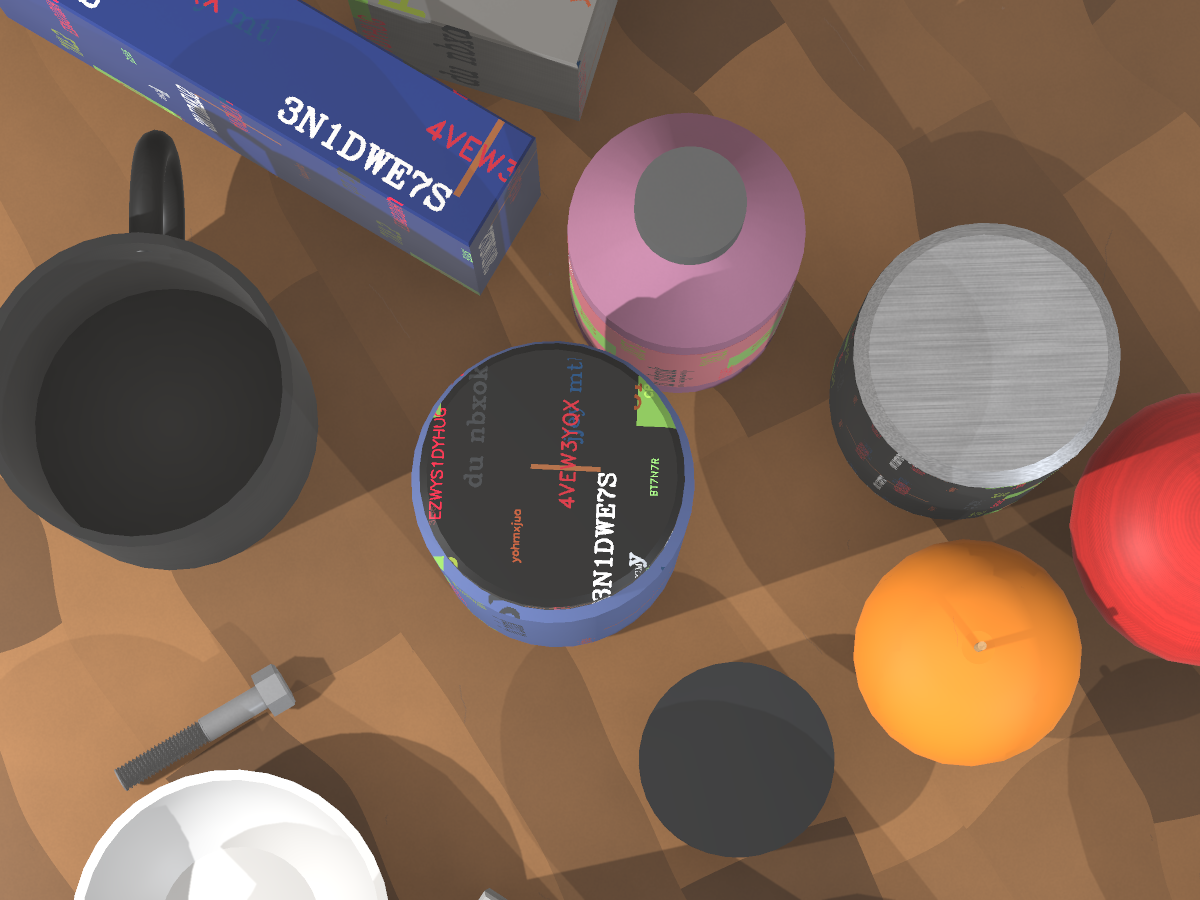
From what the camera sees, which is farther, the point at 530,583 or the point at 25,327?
the point at 25,327

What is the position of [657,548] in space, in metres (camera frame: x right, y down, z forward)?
(0.015, 0.026, 0.923)

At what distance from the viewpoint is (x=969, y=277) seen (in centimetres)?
97.3

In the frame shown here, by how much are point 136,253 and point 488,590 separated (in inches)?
6.52

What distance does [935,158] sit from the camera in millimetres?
1088

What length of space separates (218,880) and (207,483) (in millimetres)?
120

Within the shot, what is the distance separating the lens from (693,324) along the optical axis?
3.189 feet

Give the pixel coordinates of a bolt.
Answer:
(211,726)

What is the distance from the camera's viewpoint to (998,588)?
1017 millimetres

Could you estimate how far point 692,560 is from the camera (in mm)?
1075

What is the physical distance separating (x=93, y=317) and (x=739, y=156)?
226 mm

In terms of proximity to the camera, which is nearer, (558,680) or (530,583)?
(530,583)

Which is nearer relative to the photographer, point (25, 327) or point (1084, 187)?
point (25, 327)

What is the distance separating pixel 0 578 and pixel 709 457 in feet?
0.72

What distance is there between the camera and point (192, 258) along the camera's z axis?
100.6 centimetres

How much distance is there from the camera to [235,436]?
1075 mm

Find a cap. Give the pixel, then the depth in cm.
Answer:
[736, 759], 104.7 cm

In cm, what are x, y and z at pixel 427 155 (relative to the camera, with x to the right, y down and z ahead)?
(-4.9, -8.3, 99.4)

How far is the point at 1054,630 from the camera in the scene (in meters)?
1.02
